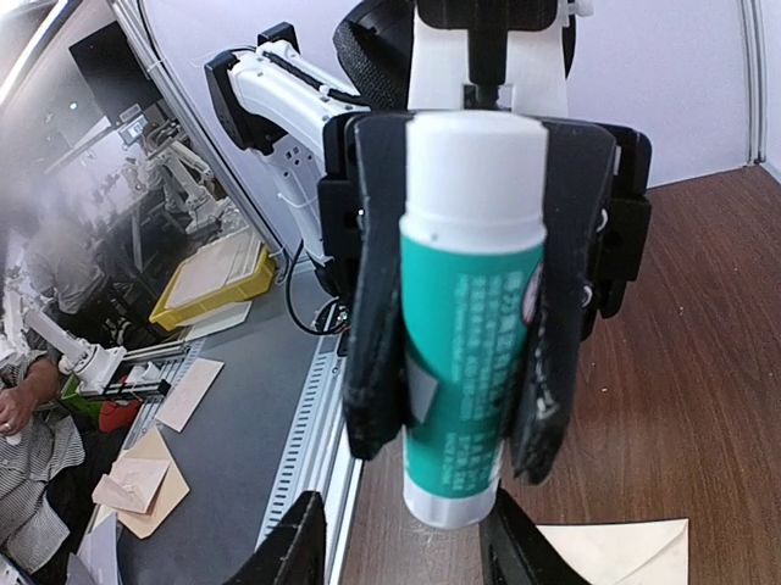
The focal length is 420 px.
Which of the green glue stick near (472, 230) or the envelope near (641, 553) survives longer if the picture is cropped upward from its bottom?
the green glue stick
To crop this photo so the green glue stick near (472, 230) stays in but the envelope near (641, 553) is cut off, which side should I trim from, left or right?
right
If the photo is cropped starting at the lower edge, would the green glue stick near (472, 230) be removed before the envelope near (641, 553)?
no
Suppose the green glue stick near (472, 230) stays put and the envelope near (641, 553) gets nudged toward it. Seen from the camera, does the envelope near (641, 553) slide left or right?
left
